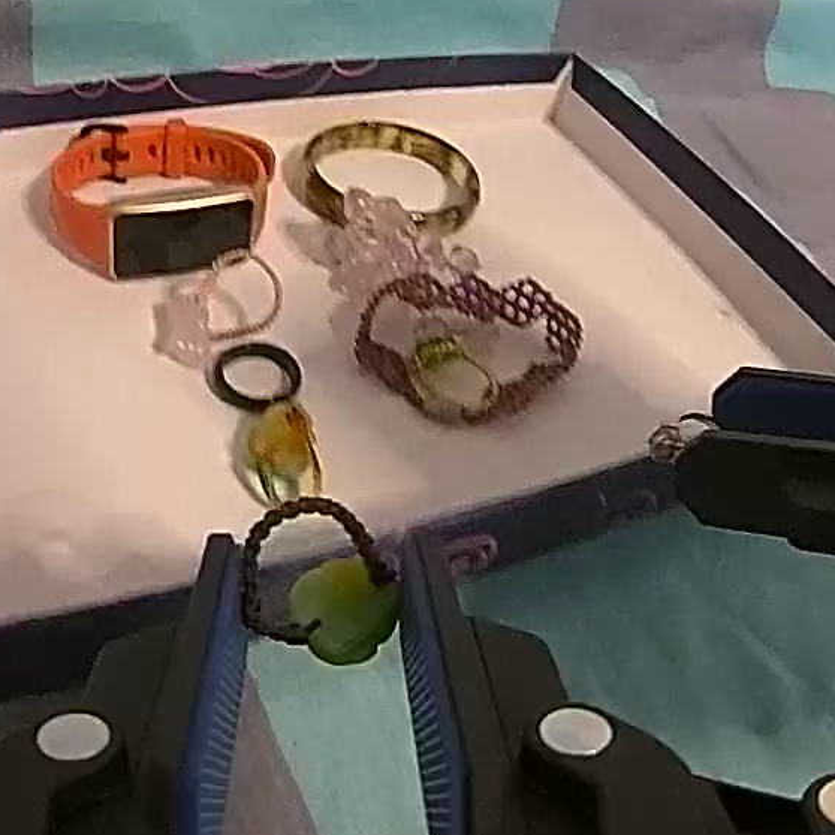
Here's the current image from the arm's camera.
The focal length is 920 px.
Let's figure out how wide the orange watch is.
62mm

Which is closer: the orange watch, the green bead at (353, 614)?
The green bead

